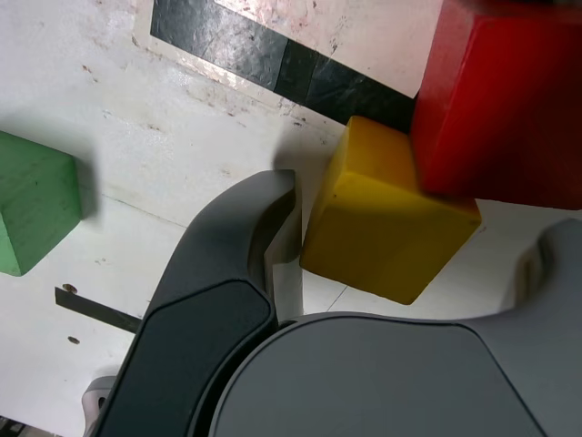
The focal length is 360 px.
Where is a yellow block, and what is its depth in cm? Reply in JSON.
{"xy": [380, 237], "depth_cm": 10.2}
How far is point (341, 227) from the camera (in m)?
0.103
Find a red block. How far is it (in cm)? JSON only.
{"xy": [496, 134], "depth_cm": 8.0}
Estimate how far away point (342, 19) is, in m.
0.105
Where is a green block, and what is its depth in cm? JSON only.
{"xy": [39, 187], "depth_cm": 14.1}
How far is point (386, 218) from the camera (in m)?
0.098
